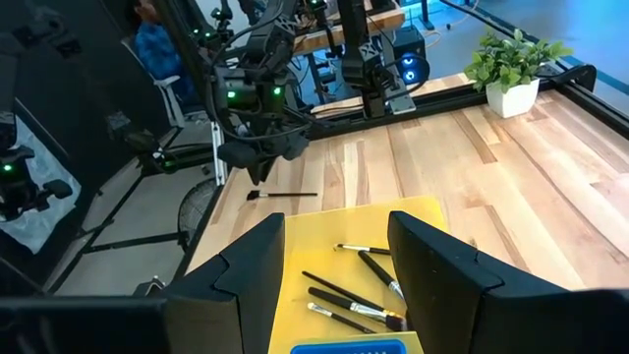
gap between jaw tips and the thin dark-handled paintbrush at (394, 323) (cm)?
about 30.4 cm

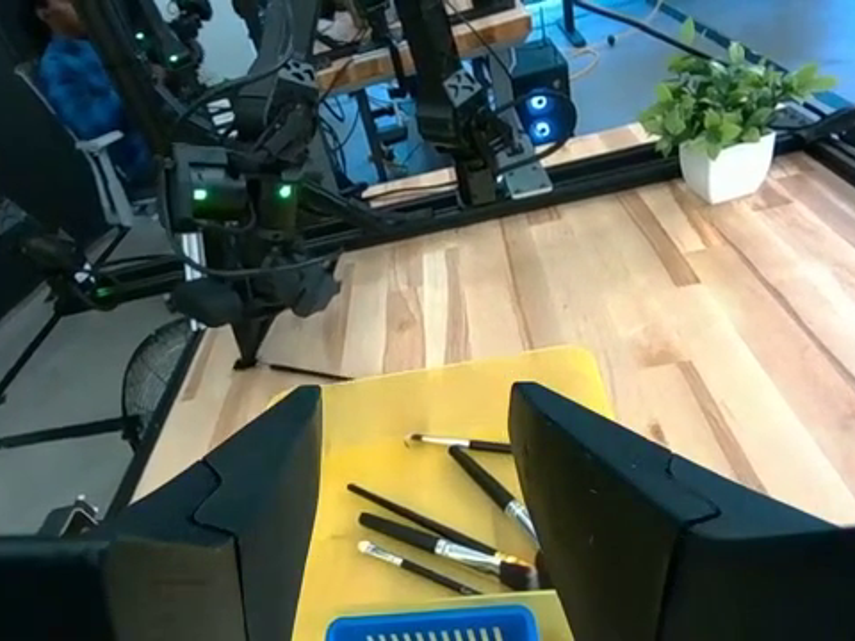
gap between jaw tips and the thin dark-handled paintbrush at (488, 483) (cm)?
about 33.4 cm

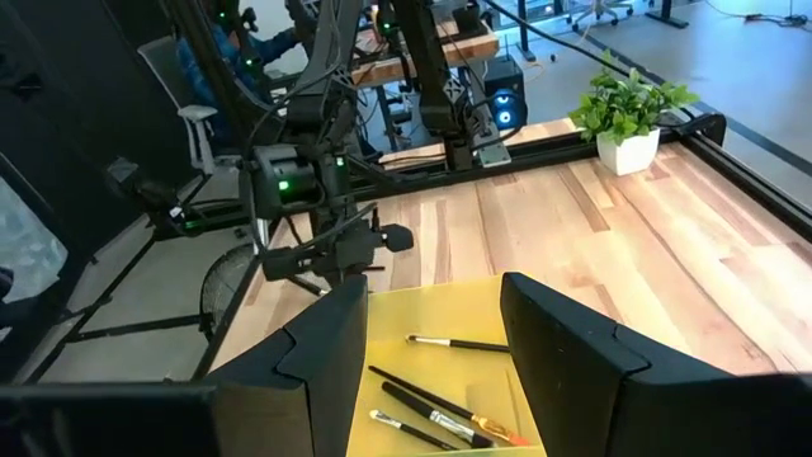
gap between jaw tips and the thin dark-handled paintbrush at (489, 424) (cm)?
about 32.2 cm

